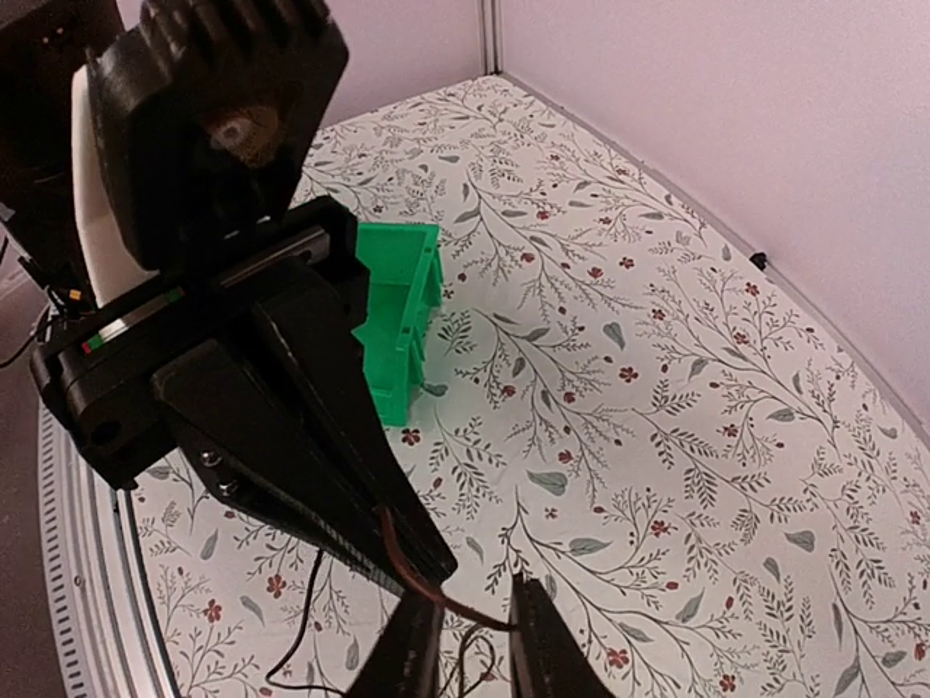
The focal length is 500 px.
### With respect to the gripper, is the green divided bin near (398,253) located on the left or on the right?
left

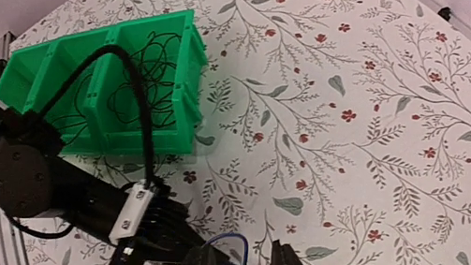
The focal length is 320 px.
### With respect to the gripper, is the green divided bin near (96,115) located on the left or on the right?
left

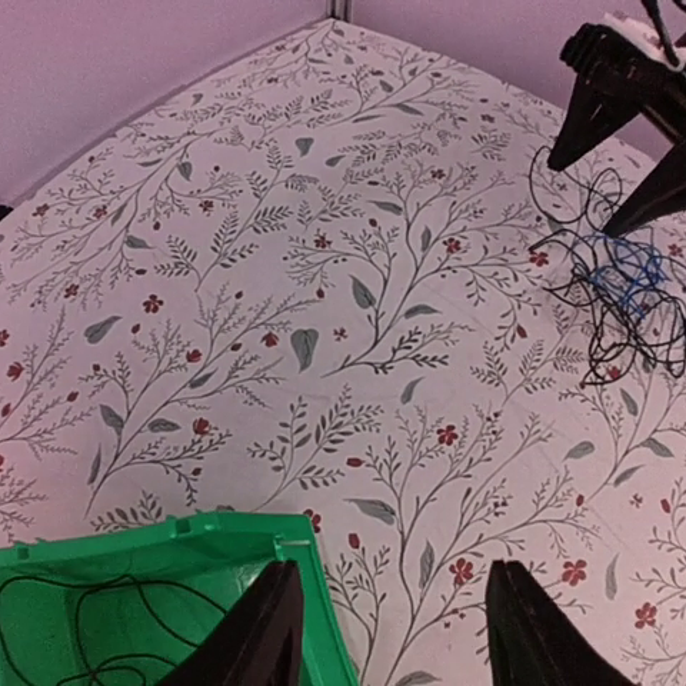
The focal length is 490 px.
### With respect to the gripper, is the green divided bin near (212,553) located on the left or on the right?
left

